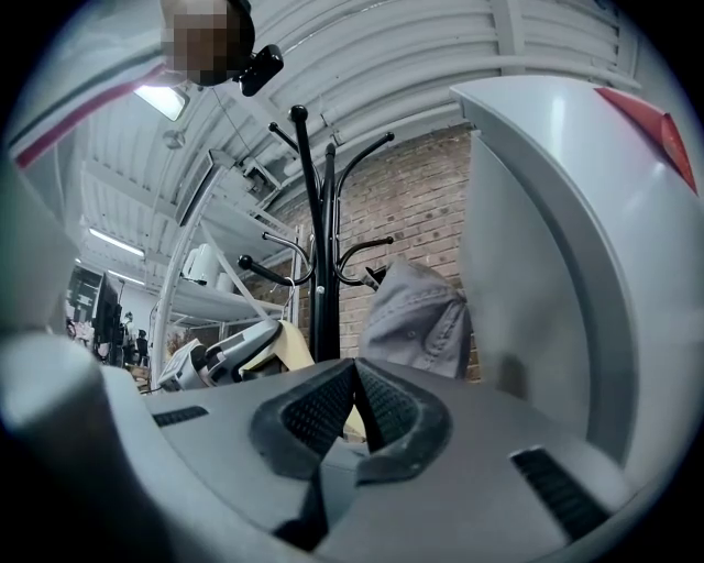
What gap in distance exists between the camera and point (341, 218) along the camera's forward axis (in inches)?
41.17

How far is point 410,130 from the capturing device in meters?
0.916

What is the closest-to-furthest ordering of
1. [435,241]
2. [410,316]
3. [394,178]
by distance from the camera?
[410,316]
[435,241]
[394,178]

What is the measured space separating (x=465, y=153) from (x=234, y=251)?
1663 millimetres

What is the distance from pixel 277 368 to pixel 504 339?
15.06 inches

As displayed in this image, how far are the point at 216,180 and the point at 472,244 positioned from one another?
1.016m

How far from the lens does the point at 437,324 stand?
0.488 feet

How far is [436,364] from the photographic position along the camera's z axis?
5.62 inches

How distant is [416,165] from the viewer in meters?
0.876

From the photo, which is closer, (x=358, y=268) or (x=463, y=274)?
(x=463, y=274)

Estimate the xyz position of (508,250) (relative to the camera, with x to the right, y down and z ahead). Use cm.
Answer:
(21.5, -4.2, 18.0)

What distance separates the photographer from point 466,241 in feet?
1.176

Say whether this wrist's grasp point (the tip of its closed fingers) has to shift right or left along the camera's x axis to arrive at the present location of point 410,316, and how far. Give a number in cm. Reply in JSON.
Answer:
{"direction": "right", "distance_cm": 6.0}

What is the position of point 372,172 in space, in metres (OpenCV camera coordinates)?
(0.125, -0.756, 1.039)

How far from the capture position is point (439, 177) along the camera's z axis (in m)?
0.776

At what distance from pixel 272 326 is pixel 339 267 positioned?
0.510ft

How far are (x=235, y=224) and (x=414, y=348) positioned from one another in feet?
3.449

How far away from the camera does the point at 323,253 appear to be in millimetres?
283

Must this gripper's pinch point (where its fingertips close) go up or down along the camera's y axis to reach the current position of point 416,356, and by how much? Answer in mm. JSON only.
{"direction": "down", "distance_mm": 23}

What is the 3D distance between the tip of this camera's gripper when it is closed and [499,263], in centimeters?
27.5

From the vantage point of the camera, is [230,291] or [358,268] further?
[230,291]

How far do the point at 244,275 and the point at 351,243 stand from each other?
1.142m

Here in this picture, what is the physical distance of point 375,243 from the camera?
392 millimetres

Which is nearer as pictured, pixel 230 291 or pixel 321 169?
pixel 230 291

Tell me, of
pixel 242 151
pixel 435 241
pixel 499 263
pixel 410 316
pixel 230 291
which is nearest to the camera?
pixel 410 316

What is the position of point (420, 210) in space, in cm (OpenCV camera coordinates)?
(33.9, -35.6, 78.1)

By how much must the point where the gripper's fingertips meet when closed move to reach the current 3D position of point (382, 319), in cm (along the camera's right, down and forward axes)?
(3.5, -1.4, 5.5)
